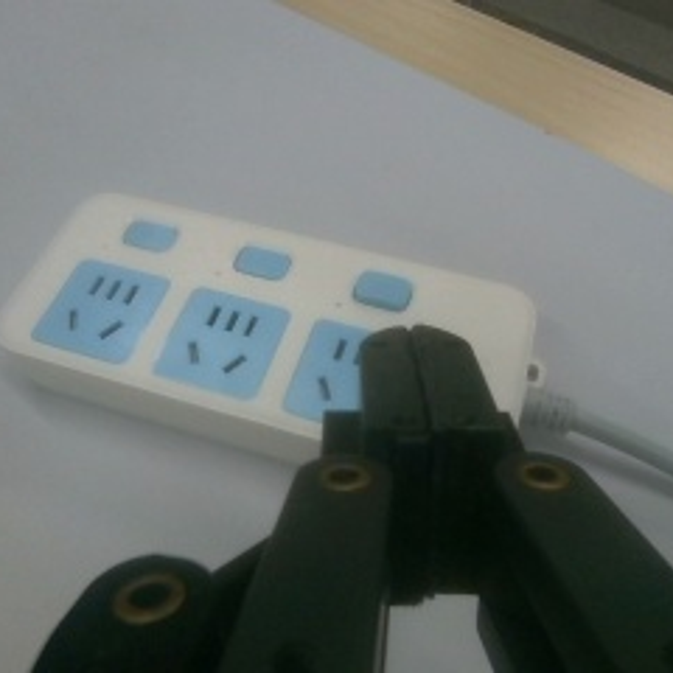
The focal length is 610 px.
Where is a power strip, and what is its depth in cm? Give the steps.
Location: (189, 315)
Edge pixels: (245, 447), (294, 237)
Apparent span = √((294 − 245)² + (447 − 237)²) = 216 px
Real span ≈ 7.4 cm
Distance = focal length × real span ÷ apparent span = 610 × 7.4 ÷ 216 = 20.9 cm
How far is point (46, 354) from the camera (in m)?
0.189
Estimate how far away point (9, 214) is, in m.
0.257
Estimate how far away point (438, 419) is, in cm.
8.7
